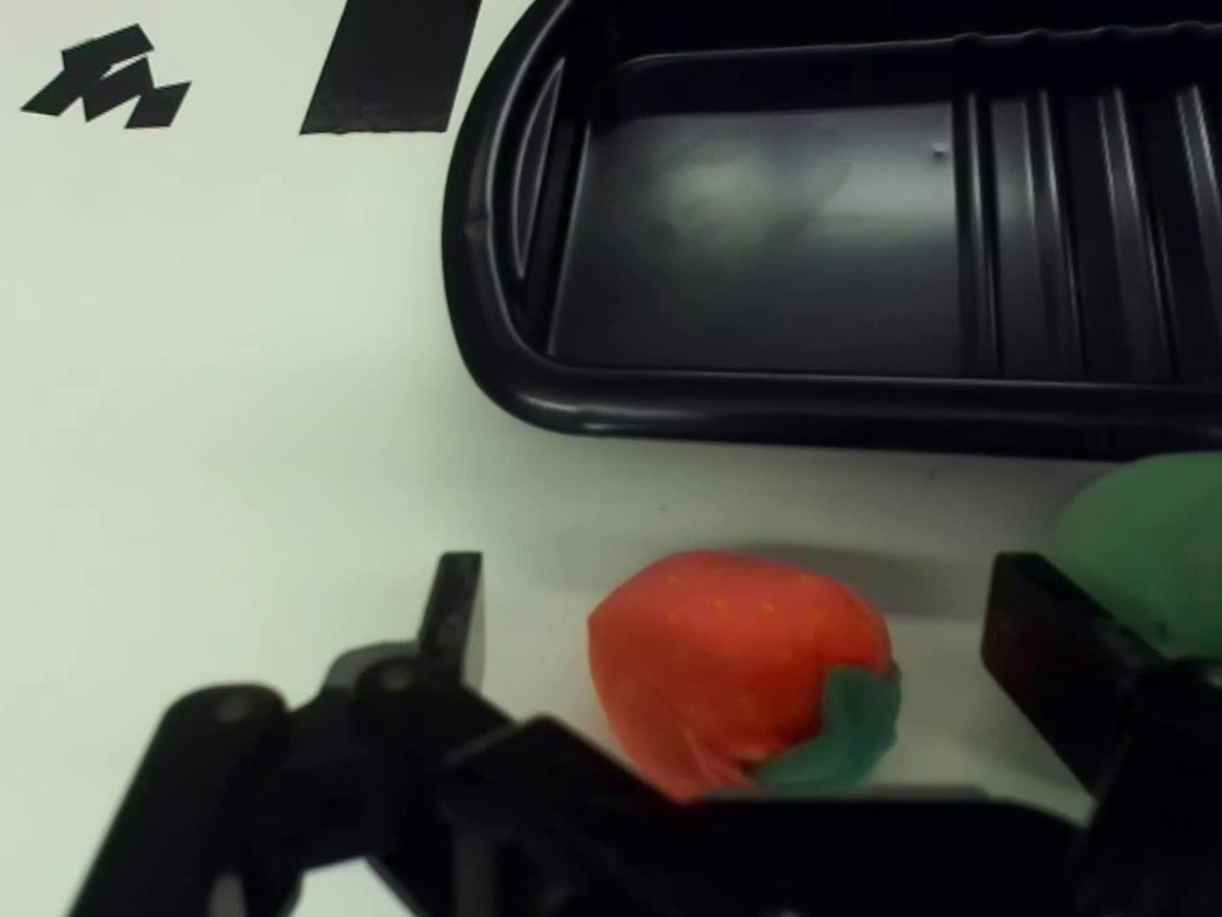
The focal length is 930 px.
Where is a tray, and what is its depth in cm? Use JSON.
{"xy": [751, 243], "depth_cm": 23.9}
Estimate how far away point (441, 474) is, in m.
0.229
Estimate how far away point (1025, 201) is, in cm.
22.8
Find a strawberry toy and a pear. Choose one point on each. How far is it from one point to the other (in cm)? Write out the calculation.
Strawberry toy: at (738, 662), depth ≈ 15.2 cm
Pear: at (1220, 549), depth ≈ 13.3 cm
Difference in the image plane ≈ 6.8 cm
Depth difference = 15.2 - 13.3 = 1.9 cm
Distance = √(difference in the image plane² + depth difference²) = √(6.8² + 1.9²) = 7.1 cm
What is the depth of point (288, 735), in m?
0.109
